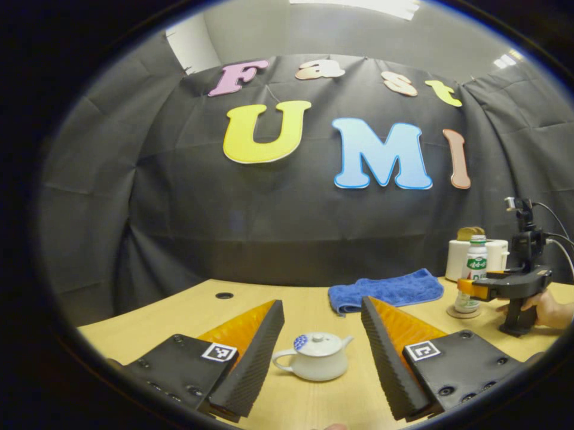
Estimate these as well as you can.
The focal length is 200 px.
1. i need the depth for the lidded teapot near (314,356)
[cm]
17 centimetres
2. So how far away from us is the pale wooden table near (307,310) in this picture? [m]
0.43 metres
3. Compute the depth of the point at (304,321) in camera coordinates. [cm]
38 centimetres
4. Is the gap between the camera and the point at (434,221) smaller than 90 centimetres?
yep
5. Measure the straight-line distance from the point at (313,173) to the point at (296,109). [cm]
32 centimetres
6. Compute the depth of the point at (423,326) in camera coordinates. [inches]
3 inches
